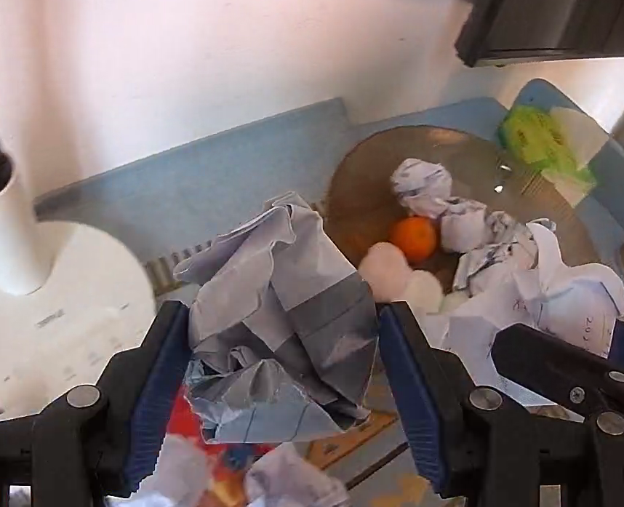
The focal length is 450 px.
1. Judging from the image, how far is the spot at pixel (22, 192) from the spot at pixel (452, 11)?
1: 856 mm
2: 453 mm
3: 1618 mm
2
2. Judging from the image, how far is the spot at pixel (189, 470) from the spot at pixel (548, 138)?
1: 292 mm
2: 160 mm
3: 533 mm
3
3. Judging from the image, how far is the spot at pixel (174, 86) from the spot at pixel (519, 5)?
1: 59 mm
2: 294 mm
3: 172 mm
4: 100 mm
2
